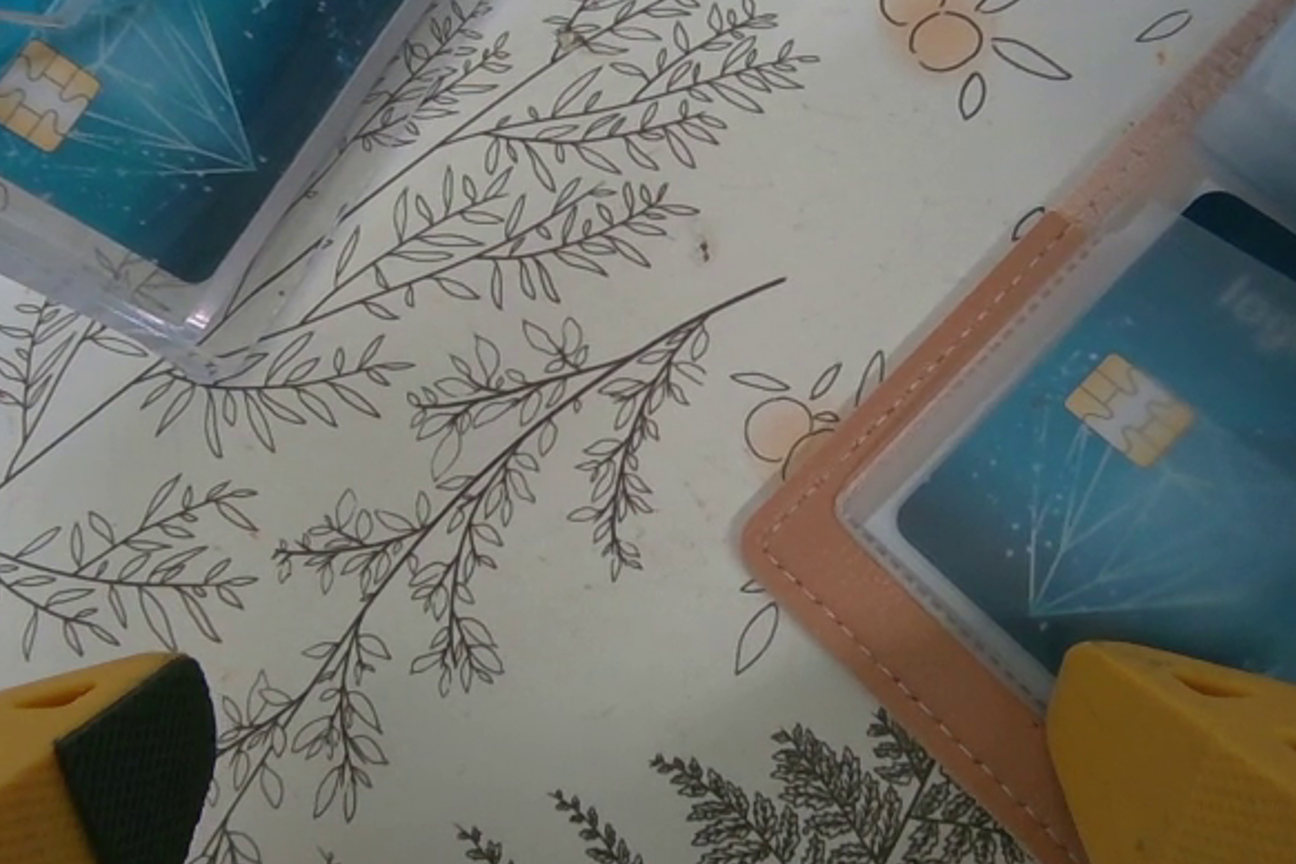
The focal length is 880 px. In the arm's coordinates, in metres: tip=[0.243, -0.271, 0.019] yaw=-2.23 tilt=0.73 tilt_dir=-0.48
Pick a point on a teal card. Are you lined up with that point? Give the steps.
Teal card: pixel (221, 36)
Going straight down, the gripper lands at: (648, 682)
Error right in the picture ≈ -0.052 m
Error up in the picture ≈ 0.081 m
Picture right, in the arm's axes = (cos(yaw), sin(yaw)) = (cos(-2.23), sin(-2.23)) = (-0.612, -0.790)
Picture up, in the arm's axes = (-sin(yaw), cos(yaw)) = (0.790, -0.612)
Move = error right × picture right + error up × picture up = -0.052 × (-0.612, -0.790) + 0.081 × (0.790, -0.612) = (0.096, -0.008) m
New position = tip + move = (0.243, -0.271) + (0.096, -0.008) = (0.339, -0.279) m
Length of the move = √(0.096² + (-0.008)²) = 0.096 m
Lined up (within 0.02 m)? 0.096 ≥ 0.02, so no
